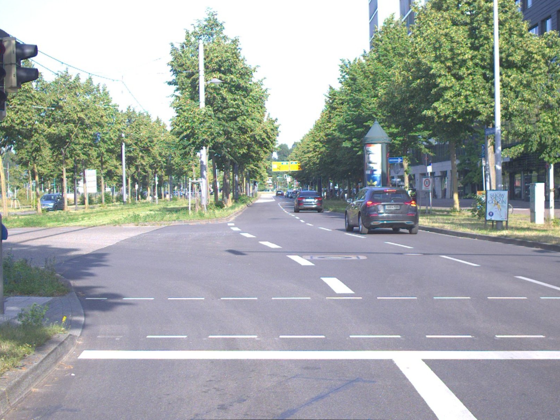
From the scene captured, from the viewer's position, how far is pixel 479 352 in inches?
430

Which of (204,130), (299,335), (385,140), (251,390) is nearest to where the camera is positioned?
(251,390)

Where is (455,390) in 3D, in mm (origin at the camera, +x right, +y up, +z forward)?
(1304, -1337, 8928)

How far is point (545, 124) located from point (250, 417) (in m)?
31.1

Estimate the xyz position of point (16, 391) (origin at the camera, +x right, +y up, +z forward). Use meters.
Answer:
(-1.77, -1.21, 8.06)

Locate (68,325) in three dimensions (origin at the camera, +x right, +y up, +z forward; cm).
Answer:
(-228, -124, 1295)

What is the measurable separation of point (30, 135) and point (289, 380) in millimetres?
59407

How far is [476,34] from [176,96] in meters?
23.9

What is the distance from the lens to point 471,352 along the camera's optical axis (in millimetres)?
10983

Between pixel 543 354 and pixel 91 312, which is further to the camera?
pixel 91 312

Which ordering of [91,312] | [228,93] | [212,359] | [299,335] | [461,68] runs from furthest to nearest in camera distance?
[228,93] > [461,68] > [91,312] > [299,335] > [212,359]

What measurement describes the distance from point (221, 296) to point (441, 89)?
3092 centimetres

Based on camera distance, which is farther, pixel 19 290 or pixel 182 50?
pixel 182 50

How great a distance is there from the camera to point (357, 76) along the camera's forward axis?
247 ft

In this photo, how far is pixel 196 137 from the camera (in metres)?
56.4

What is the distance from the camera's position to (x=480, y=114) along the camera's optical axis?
146 ft

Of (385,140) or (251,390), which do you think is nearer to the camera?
(251,390)

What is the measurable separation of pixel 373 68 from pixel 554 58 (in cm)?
3981

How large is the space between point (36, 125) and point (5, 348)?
217 feet

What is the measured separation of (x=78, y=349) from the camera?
420 inches

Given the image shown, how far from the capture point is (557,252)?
26630 mm

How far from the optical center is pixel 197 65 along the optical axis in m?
64.9

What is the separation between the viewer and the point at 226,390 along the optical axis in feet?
29.4
